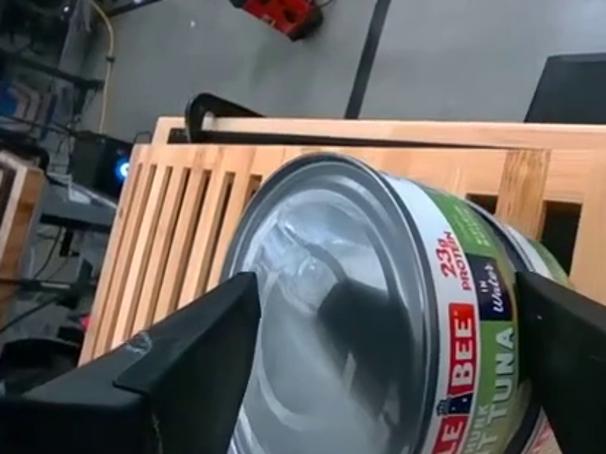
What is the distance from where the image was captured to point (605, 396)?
70mm

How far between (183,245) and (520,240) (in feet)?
0.757

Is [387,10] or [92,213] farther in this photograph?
[92,213]

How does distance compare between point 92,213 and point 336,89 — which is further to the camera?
point 92,213

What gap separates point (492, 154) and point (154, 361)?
0.416ft

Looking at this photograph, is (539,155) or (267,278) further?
(539,155)

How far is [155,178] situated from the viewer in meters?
0.353

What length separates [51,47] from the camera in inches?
160.25

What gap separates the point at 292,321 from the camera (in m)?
0.107

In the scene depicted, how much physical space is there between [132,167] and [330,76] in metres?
1.512

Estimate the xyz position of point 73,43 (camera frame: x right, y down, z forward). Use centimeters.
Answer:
(-189.8, -153.6, 412.0)

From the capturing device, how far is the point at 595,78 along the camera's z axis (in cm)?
69.2

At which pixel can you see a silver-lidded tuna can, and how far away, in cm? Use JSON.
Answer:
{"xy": [383, 337], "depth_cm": 9.0}

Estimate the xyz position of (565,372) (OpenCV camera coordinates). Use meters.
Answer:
(0.047, 0.026, 0.081)

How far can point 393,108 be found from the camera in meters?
1.519

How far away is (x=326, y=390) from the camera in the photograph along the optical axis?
0.098m

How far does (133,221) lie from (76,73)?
14.300 feet

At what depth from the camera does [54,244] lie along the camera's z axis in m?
2.945
